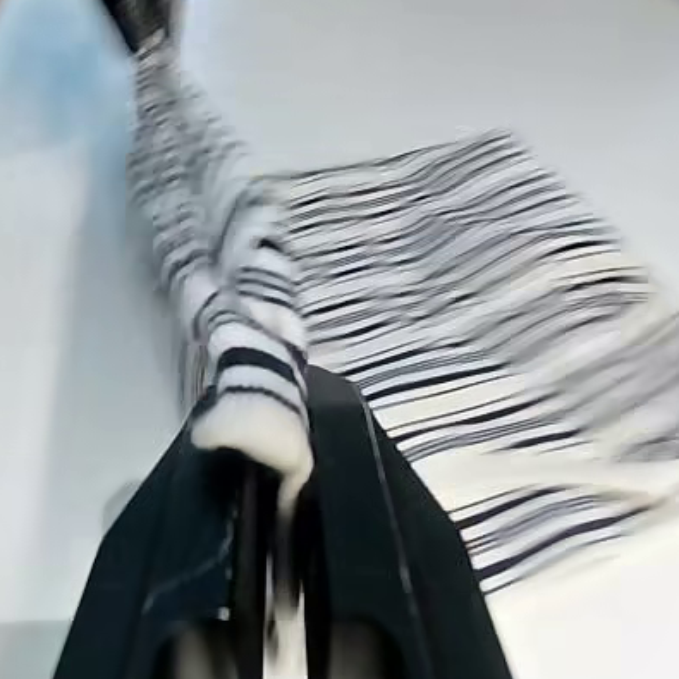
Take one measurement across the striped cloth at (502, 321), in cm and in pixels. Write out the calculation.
True span ≈ 24.4 cm
Opposite edges: (380, 160), (653, 520)
Span in the image = √((653 - 380)² + (520 - 160)²) = 452 px
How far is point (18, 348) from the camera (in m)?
0.23
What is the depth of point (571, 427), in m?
0.22
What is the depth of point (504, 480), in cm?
20.1
